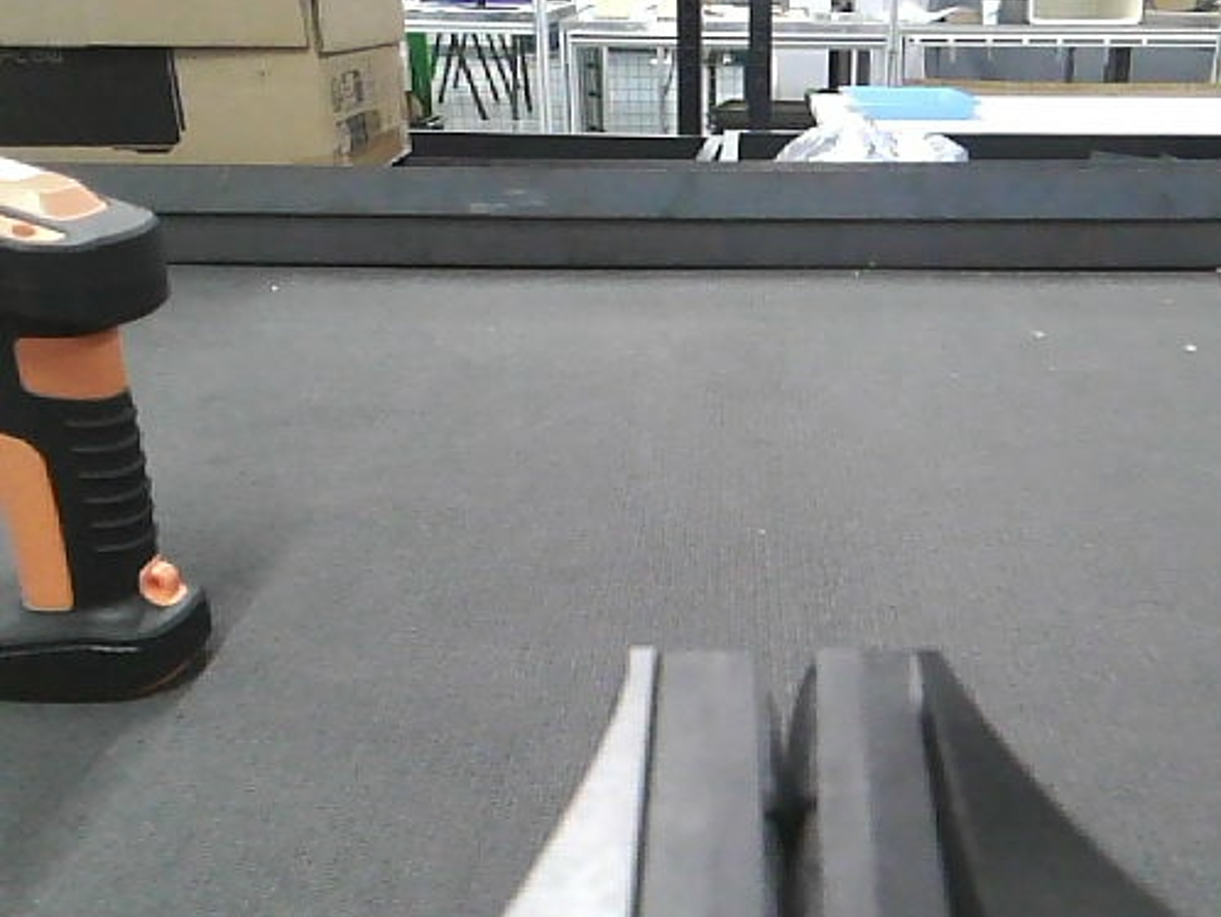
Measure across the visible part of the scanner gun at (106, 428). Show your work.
True span ≈ 16.2 cm
Endpoints: (106, 197), (106, 700)
Span in the image = 700 - 197 = 503 px
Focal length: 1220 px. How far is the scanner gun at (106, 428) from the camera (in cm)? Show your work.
Depth = focal length × true span / span in the image = 1220 × 16.2 / 503 = 39.3 cm
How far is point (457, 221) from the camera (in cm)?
92.9
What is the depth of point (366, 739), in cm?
38.7
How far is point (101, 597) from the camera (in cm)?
40.1
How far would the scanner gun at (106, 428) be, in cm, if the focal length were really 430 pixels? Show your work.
Depth = focal length × true span / span in the image = 430 × 16.2 / 503 = 13.8 cm
